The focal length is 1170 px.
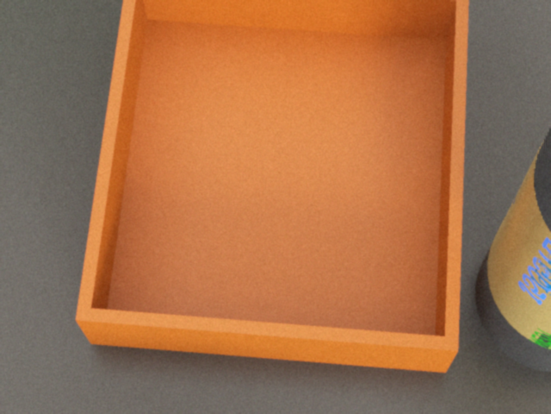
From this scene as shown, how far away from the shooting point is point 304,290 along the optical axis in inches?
22.96

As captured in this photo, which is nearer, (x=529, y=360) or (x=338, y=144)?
(x=529, y=360)

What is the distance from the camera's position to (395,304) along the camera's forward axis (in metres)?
0.580

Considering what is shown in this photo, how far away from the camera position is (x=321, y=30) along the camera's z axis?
2.079ft

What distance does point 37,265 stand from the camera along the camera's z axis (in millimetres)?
592

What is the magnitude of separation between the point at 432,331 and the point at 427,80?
138 millimetres

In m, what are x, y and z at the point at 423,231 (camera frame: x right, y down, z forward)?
(0.075, 0.012, 0.593)

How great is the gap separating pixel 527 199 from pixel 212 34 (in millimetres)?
240

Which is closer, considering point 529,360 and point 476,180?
point 529,360

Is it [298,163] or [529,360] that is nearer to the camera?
[529,360]

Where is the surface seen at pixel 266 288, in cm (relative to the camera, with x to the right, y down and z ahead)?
(-0.5, 4.1, 58.4)

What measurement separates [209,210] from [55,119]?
9.9 cm

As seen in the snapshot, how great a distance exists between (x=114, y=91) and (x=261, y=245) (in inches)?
4.17

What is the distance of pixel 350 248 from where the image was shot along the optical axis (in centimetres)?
59.1

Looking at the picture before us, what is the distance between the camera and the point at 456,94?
57.5 centimetres

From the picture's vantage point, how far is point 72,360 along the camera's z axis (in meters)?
0.575

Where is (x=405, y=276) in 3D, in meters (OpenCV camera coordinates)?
(0.065, 0.035, 0.585)

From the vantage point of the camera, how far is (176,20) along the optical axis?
63.6 centimetres

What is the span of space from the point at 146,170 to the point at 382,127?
12.6 cm

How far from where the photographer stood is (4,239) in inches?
23.52

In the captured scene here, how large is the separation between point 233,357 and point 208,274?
4.4cm
